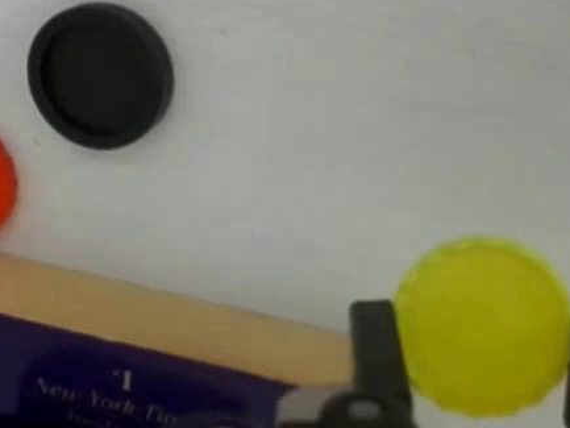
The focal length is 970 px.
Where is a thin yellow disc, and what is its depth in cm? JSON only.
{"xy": [487, 319], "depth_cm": 16.6}
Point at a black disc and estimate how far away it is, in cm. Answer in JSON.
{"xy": [100, 71], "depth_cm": 21.4}
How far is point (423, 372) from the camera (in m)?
0.168
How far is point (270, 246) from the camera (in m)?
0.227
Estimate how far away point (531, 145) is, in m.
0.207
